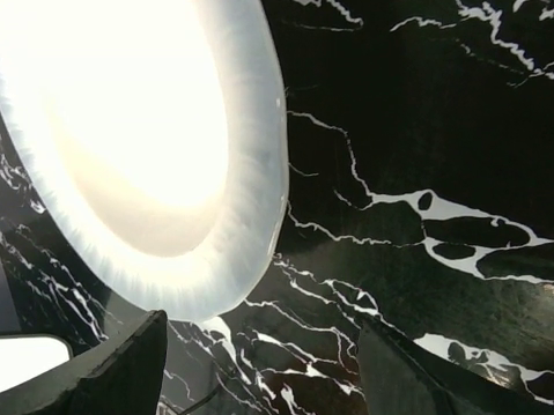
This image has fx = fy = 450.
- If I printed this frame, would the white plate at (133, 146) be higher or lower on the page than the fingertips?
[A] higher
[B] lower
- [A] higher
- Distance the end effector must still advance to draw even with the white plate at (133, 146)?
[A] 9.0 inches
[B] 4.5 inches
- [B] 4.5 inches
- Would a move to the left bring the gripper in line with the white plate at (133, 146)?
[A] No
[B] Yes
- [B] Yes
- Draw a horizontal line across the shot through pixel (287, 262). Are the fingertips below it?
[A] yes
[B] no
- [A] yes
